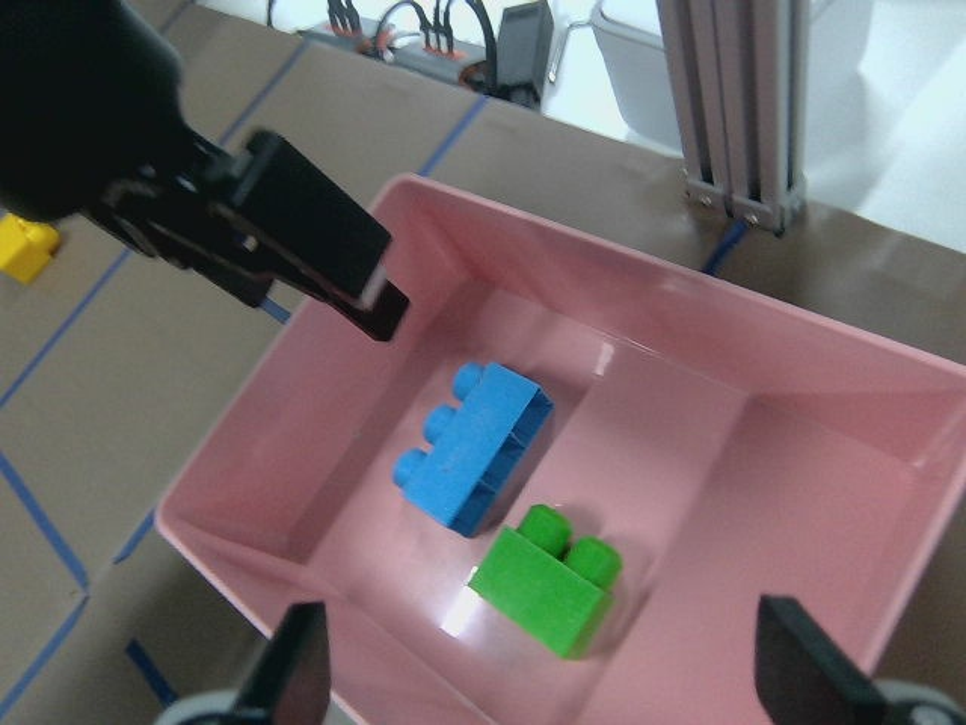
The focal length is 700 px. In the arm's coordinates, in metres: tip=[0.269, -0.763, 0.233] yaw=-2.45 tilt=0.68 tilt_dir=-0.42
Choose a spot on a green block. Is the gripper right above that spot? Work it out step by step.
Green block: pixel (559, 597)
Going straight down, the gripper lands at: (670, 686)
Error right in the image ~ -0.046 m
Error up in the image ~ 0.041 m
Image right, in the arm's axes = (cos(yaw), sin(yaw)) = (cos(-2.45), sin(-2.45)) = (-0.770, -0.638)
Image up, in the arm's axes = (-sin(yaw), cos(yaw)) = (0.638, -0.770)
Move = error right * image right + error up * image up = -0.046 * (-0.770, -0.638) + 0.041 * (0.638, -0.770) = (0.062, -0.002) m
Goal = tip + move = (0.269, -0.763) + (0.062, -0.002) = (0.331, -0.765) m
Length of the move = sqrt(0.062**2 + (-0.002)**2) = 0.062 m
Lined up (within 0.02 m)? 0.062 >= 0.02, so no
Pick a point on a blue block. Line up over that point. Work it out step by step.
Blue block: pixel (455, 482)
Going straight down, the gripper lands at: (670, 686)
Error right in the image ~ -0.101 m
Error up in the image ~ 0.107 m
Image right, in the arm's axes = (cos(yaw), sin(yaw)) = (cos(-2.45), sin(-2.45)) = (-0.770, -0.638)
Image up, in the arm's axes = (-sin(yaw), cos(yaw)) = (0.638, -0.770)
Move = error right * image right + error up * image up = -0.101 * (-0.770, -0.638) + 0.107 * (0.638, -0.770) = (0.146, -0.018) m
Goal = tip + move = (0.269, -0.763) + (0.146, -0.018) = (0.415, -0.781) m
Length of the move = sqrt(0.146**2 + (-0.018)**2) = 0.147 m
Lined up before moving (within 0.02 m)? 0.147 >= 0.02, so no
